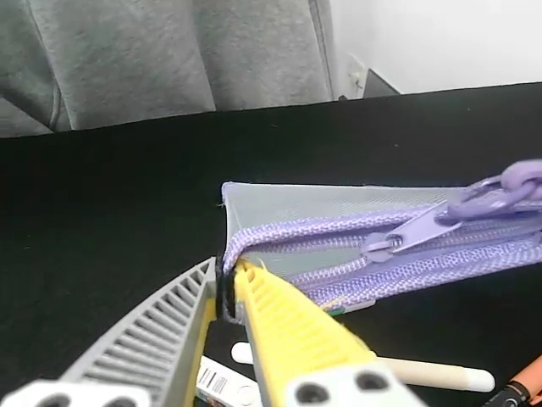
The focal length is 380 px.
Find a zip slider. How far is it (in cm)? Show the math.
Position in the image: (378, 248)
Endpoints: (405, 222), (415, 245)
Size in the image = sqrt((415 - 405)^2 + (245 - 222)^2) = 25 px
True size: about 1.0 cm
Distance = focal length * true size / size in the image = 380 * 1.0 / 25 = 15.2 cm
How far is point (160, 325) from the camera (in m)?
0.10
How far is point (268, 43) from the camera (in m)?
0.50
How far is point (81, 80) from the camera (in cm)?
44.9
